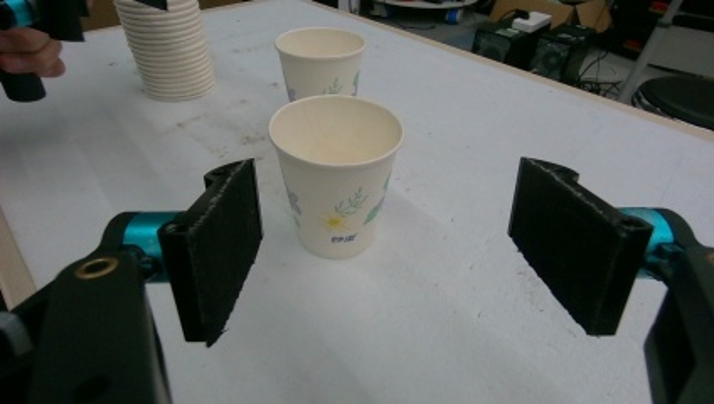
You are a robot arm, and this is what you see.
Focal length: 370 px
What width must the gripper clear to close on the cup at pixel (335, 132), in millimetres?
61
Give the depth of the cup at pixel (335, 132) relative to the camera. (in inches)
9.0
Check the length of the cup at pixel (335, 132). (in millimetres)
96
